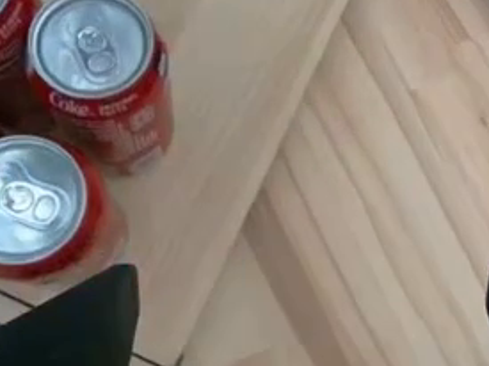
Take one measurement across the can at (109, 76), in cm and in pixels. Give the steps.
True span: about 6.0 cm
Edge pixels: (51, 113), (163, 44)
Span in the image = sqrt((163 - 51)^2 + (113 - 44)^2) = 132 px
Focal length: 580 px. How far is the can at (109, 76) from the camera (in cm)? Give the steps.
Depth = focal length * true span / span in the image = 580 * 6.0 / 132 = 26.4 cm
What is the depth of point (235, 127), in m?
0.387
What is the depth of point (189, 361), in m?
0.391
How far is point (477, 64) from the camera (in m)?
0.469
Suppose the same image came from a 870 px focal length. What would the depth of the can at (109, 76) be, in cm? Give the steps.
Depth = focal length * true span / span in the image = 870 * 6.0 / 132 = 39.5 cm
